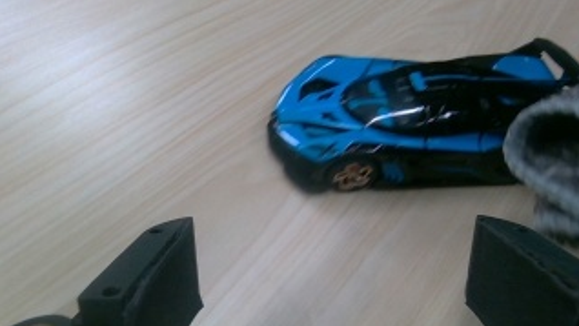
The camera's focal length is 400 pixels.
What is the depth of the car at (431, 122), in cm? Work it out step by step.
Physical size: about 5.4 cm
Edge pixels: (427, 62), (436, 180)
Size in the image = sqrt((436 - 427)^2 + (180 - 62)^2) = 118 px
Depth = focal length * physical size / size in the image = 400 * 5.4 / 118 = 18.3 cm
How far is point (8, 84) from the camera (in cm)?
20.2
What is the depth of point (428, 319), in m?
0.15
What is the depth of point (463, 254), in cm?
16.6
